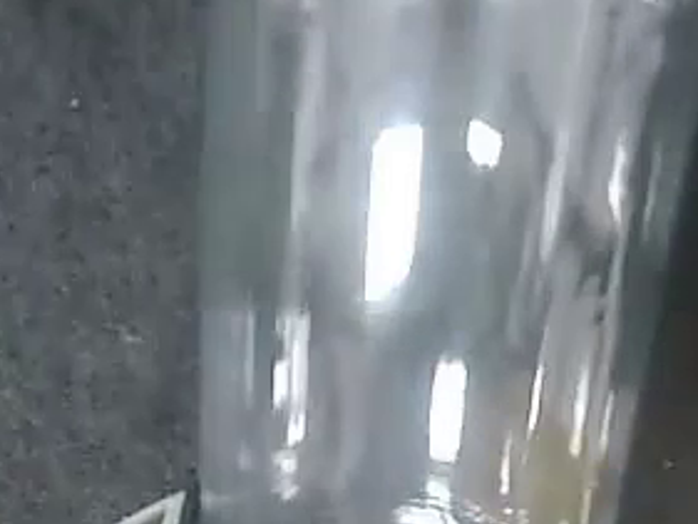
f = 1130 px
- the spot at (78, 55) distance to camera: 12.9 centimetres
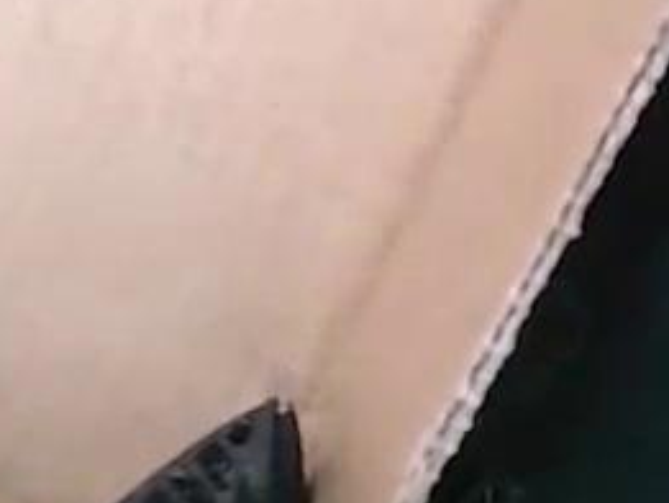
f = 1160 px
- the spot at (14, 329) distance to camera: 14.3 centimetres
